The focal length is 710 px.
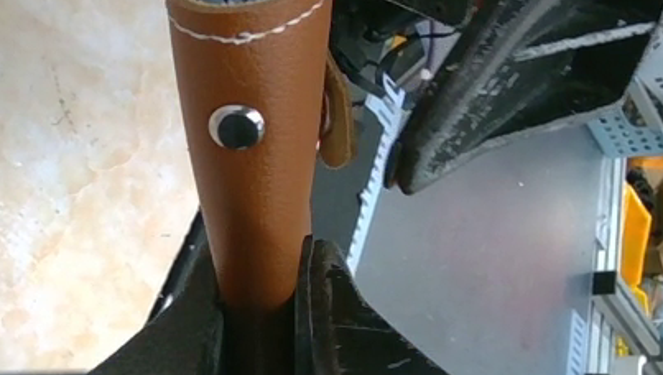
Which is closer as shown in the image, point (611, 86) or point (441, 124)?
point (441, 124)

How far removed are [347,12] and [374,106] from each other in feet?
0.236

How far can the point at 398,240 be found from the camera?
535 mm

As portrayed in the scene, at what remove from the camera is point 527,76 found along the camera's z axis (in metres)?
0.172

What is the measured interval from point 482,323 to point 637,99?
1.198 feet

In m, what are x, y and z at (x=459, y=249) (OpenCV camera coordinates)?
(0.106, 0.051, 0.606)

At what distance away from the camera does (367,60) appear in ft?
1.729

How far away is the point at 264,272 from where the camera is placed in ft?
0.335

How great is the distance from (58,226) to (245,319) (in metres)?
0.241

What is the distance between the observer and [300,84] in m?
0.088

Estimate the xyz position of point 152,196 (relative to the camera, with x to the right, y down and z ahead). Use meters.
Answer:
(-0.094, 0.005, 0.366)

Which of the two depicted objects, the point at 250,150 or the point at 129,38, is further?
the point at 129,38

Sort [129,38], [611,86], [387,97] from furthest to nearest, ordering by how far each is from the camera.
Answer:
[387,97] → [129,38] → [611,86]

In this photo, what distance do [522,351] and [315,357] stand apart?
0.617 metres

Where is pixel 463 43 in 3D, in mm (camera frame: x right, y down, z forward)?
(27, -30, 149)

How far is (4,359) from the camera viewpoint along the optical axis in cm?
29.1

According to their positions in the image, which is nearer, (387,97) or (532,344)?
(387,97)

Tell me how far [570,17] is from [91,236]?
0.244 metres

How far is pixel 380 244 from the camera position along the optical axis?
516 millimetres

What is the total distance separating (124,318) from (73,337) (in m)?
0.030

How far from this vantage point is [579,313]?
0.792 metres

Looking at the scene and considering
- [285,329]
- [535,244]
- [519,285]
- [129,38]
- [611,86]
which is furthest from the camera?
[535,244]

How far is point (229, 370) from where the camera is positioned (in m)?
0.115
